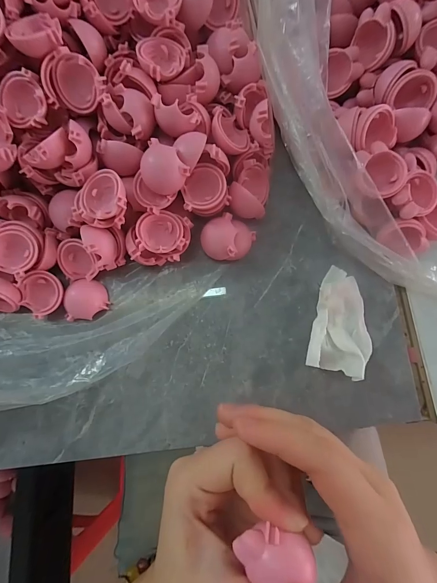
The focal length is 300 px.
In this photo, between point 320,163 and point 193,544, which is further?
point 320,163

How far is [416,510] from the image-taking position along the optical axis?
1.00 metres

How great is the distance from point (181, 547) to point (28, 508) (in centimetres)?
30.6

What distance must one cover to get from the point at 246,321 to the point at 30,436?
6.43 inches

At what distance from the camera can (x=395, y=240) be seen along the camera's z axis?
0.654 ft

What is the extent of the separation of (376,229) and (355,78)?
0.10 m

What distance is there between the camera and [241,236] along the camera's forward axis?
21.3 centimetres

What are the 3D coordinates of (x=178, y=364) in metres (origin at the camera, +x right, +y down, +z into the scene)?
(-0.028, 0.050, 0.210)

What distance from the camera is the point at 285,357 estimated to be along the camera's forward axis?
0.21 meters

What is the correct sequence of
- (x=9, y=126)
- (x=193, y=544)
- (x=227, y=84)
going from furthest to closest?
(x=227, y=84) > (x=9, y=126) > (x=193, y=544)

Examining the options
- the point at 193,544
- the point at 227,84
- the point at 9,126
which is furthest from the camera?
the point at 227,84

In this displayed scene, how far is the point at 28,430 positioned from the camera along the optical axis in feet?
0.66

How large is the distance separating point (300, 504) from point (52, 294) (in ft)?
0.63

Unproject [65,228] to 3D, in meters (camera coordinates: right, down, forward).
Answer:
(-0.101, -0.041, 0.202)

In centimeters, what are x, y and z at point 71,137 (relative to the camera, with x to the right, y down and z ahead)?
(-8.4, -8.9, 17.5)

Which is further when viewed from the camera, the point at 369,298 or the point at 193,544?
the point at 369,298

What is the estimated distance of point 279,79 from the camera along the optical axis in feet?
0.62

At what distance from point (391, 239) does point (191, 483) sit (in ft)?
0.61

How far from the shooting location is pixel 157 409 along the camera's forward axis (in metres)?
0.21

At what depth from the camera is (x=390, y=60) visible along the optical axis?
0.666ft

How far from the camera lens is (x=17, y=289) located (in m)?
0.20

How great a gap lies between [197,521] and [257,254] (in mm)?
162
